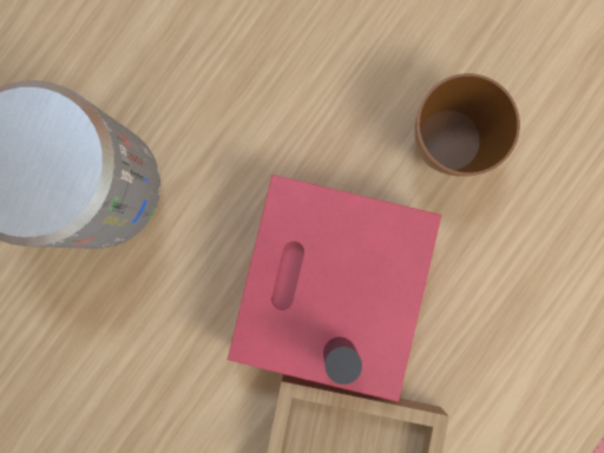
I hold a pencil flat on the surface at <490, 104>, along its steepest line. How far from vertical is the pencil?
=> ~8°
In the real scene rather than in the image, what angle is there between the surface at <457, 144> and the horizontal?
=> ~0°
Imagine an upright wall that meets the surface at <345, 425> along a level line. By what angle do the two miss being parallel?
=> ~90°
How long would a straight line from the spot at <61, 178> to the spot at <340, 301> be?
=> ~15.0 cm
